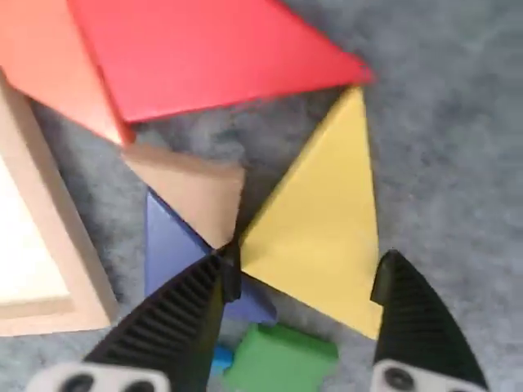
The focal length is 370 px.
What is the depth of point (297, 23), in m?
0.09
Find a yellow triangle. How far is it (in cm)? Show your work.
Pixel: (309, 245)
Endpoints: (256, 219), (374, 212)
Apparent size = √((374 - 256)² + (219 - 212)²) = 118 px
Real size ≈ 3.6 cm
Depth = focal length × real size / apparent size = 370 × 3.6 / 118 = 11.3 cm
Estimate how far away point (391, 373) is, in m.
0.07
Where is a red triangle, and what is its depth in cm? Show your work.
Pixel: (172, 56)
Endpoints: (96, 60), (359, 60)
Apparent size = 359 - 96 = 263 px
Real size ≈ 6.8 cm
Depth = focal length × real size / apparent size = 370 × 6.8 / 263 = 9.6 cm
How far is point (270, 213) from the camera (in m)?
0.11
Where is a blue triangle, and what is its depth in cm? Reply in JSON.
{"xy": [175, 247], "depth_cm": 12.2}
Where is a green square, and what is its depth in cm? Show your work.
Pixel: (279, 358)
Endpoints: (234, 358), (337, 358)
Apparent size = 337 - 234 = 103 px
Real size ≈ 4.0 cm
Depth = focal length × real size / apparent size = 370 × 4.0 / 103 = 14.4 cm
